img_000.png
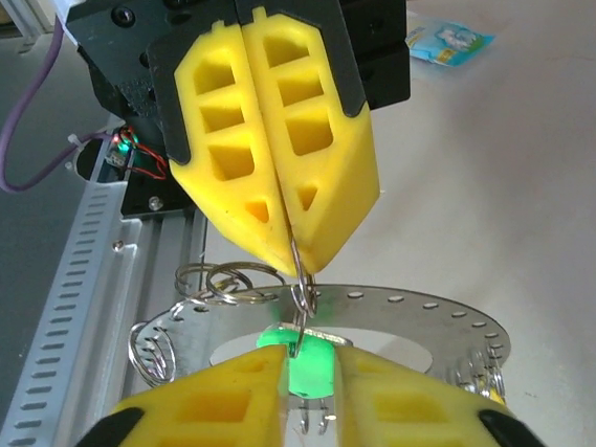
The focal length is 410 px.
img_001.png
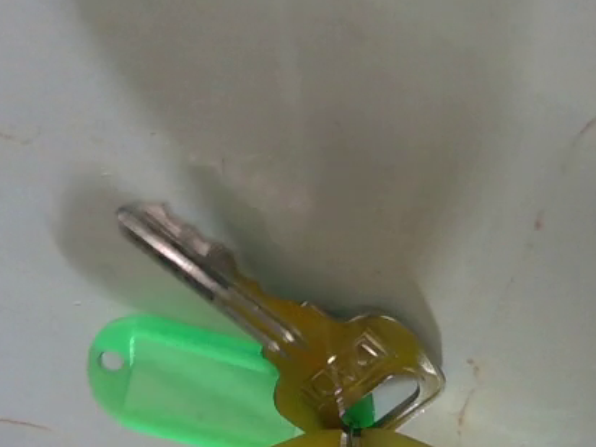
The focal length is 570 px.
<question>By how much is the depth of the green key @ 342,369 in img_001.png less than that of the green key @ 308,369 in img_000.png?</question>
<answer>0.036 m</answer>
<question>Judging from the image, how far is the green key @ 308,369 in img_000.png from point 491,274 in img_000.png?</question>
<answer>0.249 m</answer>
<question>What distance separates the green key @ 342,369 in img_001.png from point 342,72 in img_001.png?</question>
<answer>0.042 m</answer>
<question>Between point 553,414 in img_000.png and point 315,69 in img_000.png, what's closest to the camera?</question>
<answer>Point 315,69 in img_000.png</answer>
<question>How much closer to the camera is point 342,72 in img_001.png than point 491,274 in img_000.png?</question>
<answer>0.247 m</answer>
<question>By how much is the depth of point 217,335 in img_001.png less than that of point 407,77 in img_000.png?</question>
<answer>0.059 m</answer>
